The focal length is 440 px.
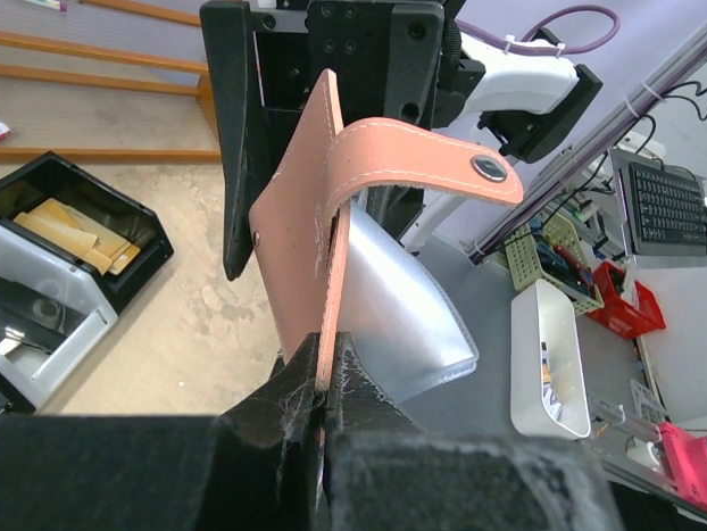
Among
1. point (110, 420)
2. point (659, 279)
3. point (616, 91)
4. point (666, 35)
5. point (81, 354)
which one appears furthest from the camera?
point (659, 279)

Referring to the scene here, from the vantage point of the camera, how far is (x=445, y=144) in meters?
0.112

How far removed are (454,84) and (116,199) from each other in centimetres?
43.2

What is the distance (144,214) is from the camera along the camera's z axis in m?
0.553

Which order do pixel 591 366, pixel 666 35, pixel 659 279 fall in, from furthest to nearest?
1. pixel 659 279
2. pixel 591 366
3. pixel 666 35

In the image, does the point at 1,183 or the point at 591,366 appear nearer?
the point at 1,183

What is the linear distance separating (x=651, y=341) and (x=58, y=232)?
346.1 cm

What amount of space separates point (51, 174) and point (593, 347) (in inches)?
113.66

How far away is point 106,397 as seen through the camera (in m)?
0.477

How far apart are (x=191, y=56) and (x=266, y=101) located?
0.634 metres

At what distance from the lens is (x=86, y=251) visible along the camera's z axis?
1.760 feet

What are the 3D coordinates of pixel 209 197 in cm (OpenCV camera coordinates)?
(-23.6, -11.2, 72.7)

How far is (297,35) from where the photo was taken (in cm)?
21.5

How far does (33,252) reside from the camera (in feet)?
1.487

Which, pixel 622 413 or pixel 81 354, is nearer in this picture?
pixel 81 354

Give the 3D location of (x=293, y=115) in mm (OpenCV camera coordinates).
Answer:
(-31, -78, 230)

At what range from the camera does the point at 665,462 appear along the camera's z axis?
882 mm

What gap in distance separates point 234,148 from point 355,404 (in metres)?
0.150

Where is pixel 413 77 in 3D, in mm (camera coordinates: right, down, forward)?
(26, -82, 193)

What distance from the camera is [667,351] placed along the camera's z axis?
111.77 inches

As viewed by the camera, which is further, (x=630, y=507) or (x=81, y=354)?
(x=630, y=507)

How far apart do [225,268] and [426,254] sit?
2.501 ft

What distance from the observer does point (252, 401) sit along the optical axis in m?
0.087
